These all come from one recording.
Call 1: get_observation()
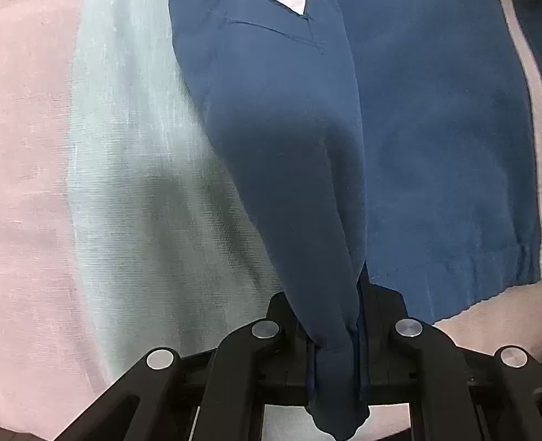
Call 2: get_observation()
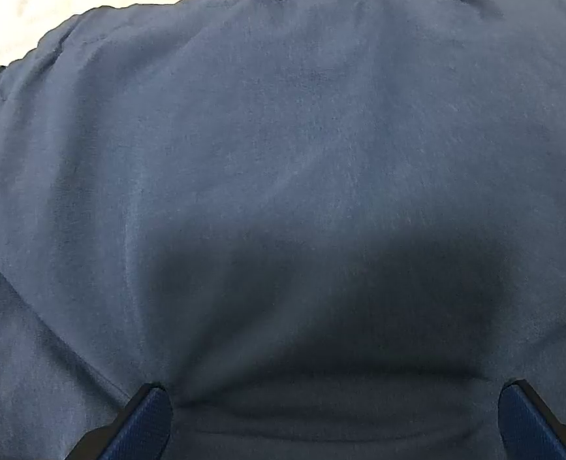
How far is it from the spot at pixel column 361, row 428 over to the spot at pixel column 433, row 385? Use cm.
Roughly 2.1 centimetres.

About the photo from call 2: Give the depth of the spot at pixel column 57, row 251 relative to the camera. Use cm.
Roughly 10.6 centimetres.

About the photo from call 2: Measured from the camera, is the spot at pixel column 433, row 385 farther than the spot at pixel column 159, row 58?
No.

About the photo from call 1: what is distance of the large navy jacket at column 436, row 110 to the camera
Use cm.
Roughly 15.8 centimetres.

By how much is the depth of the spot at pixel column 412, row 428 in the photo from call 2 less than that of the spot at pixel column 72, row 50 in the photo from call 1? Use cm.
6.0 centimetres.

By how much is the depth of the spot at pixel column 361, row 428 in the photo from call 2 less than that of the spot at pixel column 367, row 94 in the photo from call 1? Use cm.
6.8 centimetres.

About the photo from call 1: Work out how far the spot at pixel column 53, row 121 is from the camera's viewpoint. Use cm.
Roughly 15.3 centimetres.

